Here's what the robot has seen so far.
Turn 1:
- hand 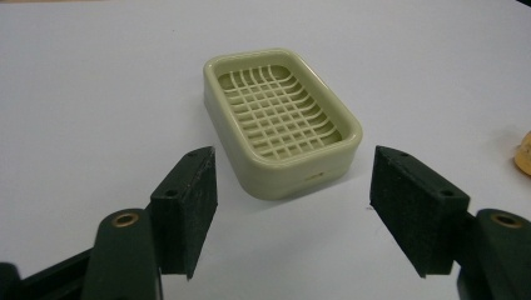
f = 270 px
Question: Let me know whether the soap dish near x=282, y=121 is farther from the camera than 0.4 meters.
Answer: No

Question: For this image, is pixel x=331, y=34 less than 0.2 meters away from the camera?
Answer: No

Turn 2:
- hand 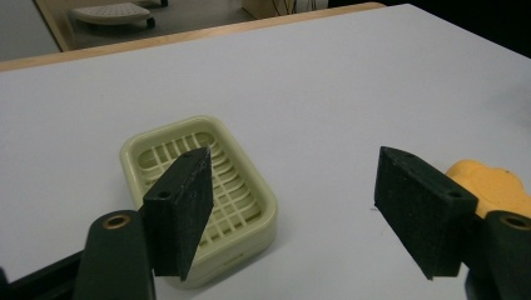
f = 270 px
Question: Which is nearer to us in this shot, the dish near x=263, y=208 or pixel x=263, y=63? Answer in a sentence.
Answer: The dish near x=263, y=208 is the nearer one.

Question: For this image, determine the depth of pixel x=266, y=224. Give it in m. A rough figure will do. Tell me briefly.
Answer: Somewhere near 0.17 meters.

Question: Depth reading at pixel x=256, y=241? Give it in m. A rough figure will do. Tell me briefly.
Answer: Approximately 0.18 meters.

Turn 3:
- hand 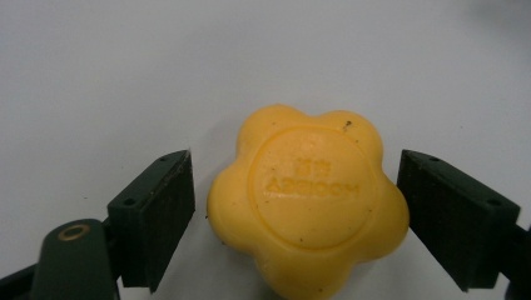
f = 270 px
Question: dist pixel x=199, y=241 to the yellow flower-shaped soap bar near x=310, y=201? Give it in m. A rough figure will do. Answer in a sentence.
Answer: That's roughly 0.05 meters.

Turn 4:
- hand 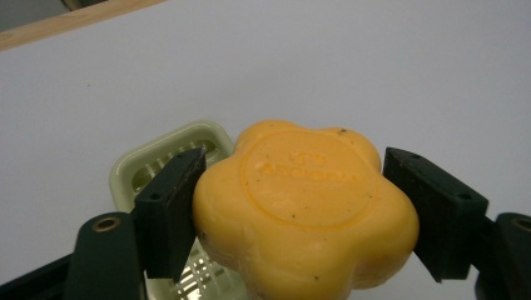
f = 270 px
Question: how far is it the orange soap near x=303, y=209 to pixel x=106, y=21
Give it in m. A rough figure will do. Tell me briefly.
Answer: Approximately 0.34 meters.

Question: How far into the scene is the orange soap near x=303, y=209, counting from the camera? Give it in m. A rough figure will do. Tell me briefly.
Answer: About 0.07 meters.

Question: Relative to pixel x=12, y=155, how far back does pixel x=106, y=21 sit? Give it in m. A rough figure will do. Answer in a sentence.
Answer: Pixel x=106, y=21 is farther by 0.08 meters.

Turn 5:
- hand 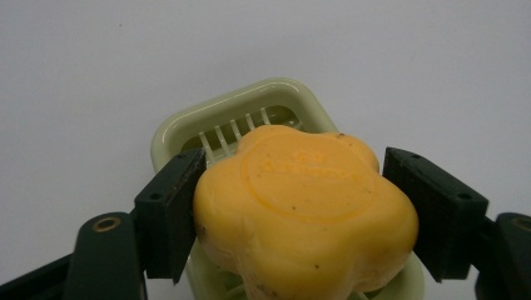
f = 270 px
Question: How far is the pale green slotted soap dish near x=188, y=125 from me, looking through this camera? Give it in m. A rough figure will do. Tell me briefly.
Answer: Maybe 0.13 meters.

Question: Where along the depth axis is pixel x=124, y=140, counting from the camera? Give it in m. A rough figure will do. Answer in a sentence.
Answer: The camera is 0.16 meters from pixel x=124, y=140.

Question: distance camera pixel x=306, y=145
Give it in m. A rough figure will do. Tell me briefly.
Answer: Somewhere near 0.08 meters.

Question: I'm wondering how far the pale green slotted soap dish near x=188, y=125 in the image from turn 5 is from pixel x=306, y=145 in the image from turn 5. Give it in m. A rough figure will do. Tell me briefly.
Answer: Somewhere around 0.07 meters.

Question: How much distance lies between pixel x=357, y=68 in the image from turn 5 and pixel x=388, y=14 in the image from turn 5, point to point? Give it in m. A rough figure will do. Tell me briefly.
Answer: 0.06 meters

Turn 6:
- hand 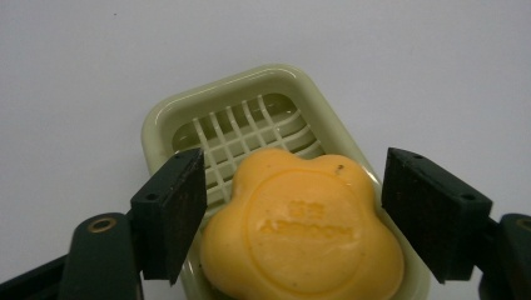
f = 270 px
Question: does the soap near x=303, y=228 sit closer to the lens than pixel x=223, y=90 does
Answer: Yes

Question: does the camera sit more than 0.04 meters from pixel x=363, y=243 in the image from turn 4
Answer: Yes

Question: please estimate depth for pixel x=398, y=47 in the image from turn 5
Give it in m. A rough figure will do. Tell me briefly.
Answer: Around 0.19 meters.

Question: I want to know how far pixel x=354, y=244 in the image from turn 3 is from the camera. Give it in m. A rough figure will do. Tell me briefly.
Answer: Approximately 0.08 meters.

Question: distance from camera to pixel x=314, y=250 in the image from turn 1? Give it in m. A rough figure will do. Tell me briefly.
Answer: 0.16 meters, roughly.

